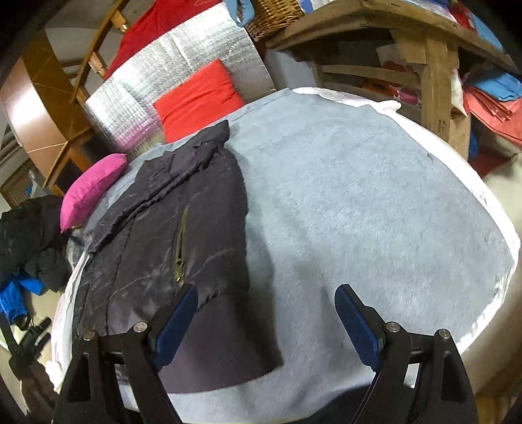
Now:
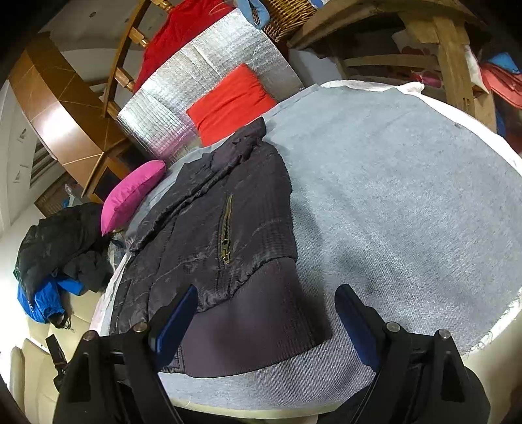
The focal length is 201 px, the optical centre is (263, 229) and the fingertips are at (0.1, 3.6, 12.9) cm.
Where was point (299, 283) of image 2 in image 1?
[250, 313]
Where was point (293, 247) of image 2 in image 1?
[245, 279]
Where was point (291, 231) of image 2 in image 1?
[244, 259]
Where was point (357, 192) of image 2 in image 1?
[314, 222]
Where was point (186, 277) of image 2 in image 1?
[142, 295]
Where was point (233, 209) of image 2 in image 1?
[188, 224]
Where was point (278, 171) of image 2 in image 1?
[235, 188]
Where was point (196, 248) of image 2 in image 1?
[151, 264]
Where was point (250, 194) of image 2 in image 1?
[206, 210]
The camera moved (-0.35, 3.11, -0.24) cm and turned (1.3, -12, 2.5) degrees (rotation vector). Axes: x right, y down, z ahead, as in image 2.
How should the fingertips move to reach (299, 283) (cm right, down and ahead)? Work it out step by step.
Match in image 1: (250, 313)
Lens distortion: too large to triangulate
Depth by eye ~ 15.3 cm
Right of the camera ~ 2.8 cm
Down from the camera ~ 4.3 cm
Offset = (right, down, depth) - fingertips = (2.8, 4.3, 15.3) - (0.1, 3.6, 12.9) = (2.7, 0.7, 2.4) cm
If I closed now, would that point be between the fingertips? no
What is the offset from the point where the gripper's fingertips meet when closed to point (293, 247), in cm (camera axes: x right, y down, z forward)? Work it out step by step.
Match in image 1: (245, 279)
Lens distortion: small
Without the rotation = (245, 279) rotated by (-1.3, 12, -2.5) degrees = (290, 284)
Parallax in y = 284 - 247 = 37 px
Pixels from centre = 284 - 229 = 55 px
Depth = (focal length * move down - pixels from centre * move ahead) / parallax = (201 * 3.11 - 55 * (-0.24)) / 37 = (625.11 - (-13.2)) / 37 = 638.31 / 37 = 17.3 cm
Right of the camera = (x - centre x) * depth / focal length = (293 - 263) * 17.3 / 201 = 2.6 cm
Down from the camera = (y - centre y) * depth / focal length = (247 - 229) * 17.3 / 201 = 1.5 cm
Offset = (right, down, depth) - fingertips = (2.6, 1.5, 17.3) - (0.1, 3.6, 12.9) = (2.5, -2.1, 4.4) cm
If I closed now, would that point be between the fingertips? no
